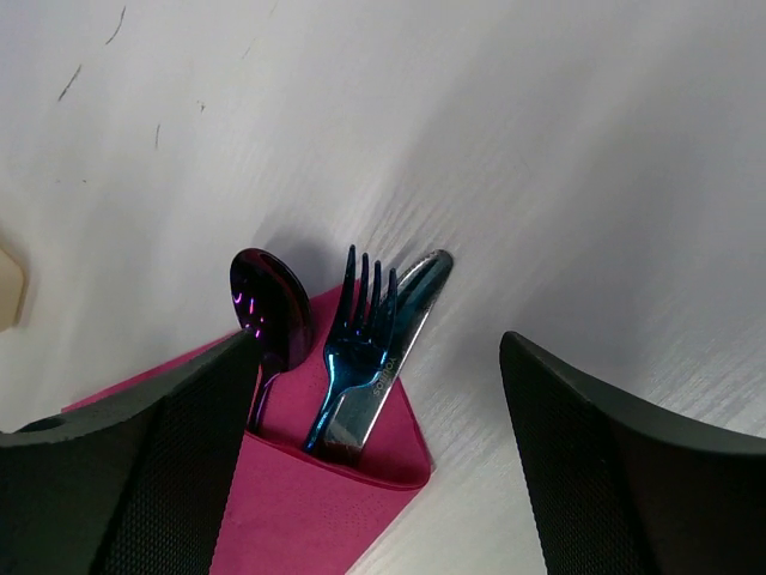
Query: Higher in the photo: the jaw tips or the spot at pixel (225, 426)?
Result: The jaw tips.
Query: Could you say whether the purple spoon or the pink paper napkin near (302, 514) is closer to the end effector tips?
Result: The purple spoon.
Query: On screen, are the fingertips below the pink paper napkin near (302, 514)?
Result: No.
